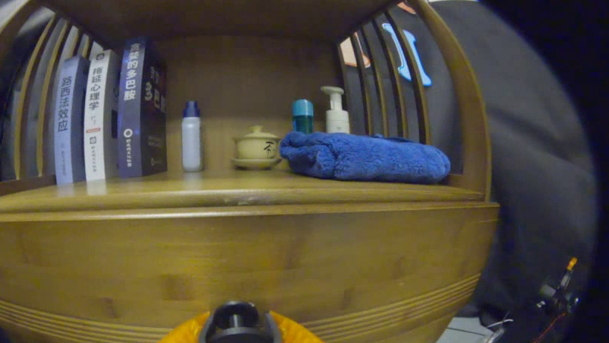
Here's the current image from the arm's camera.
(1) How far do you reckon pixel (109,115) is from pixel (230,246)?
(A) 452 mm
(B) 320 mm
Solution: B
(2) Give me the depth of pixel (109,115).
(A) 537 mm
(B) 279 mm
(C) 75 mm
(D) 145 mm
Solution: B
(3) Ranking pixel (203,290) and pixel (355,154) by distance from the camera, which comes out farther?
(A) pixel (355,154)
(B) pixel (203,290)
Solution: A
